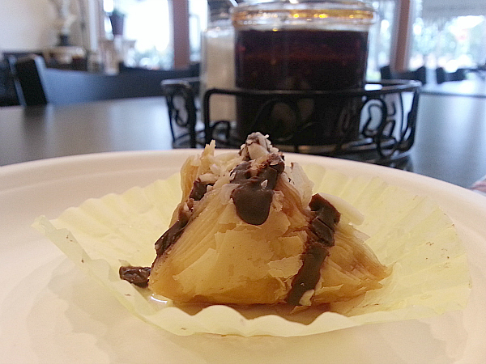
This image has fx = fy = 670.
> What is the depth value of the baklava pastry @ (260, 236), in millimeters?
Roughly 172mm
> Looking at the picture, what's the actual width of the baklava pastry @ (260, 236), in millimeters?
Roughly 57mm
